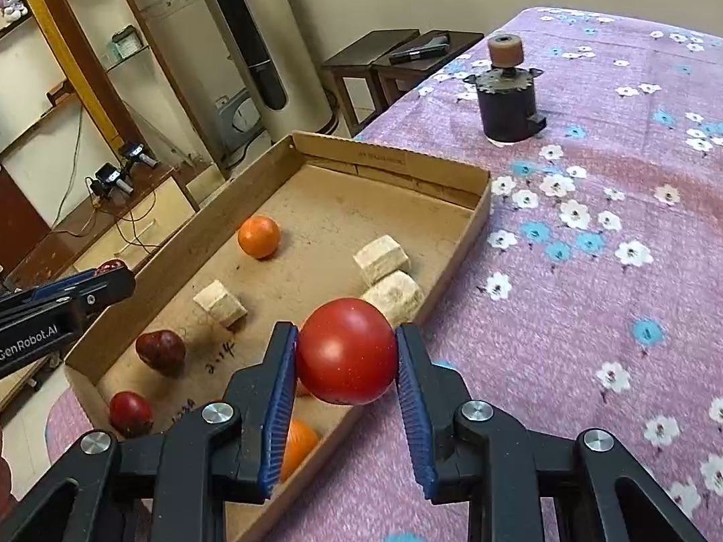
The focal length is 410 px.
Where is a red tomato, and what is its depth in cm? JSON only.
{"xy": [345, 348], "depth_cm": 10.4}
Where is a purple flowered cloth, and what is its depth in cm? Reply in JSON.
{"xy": [661, 288], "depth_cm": 20.3}
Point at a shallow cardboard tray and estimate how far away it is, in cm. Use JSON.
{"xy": [334, 194], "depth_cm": 36.2}
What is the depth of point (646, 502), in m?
0.044
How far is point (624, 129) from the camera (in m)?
0.315
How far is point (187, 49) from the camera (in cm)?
187.9
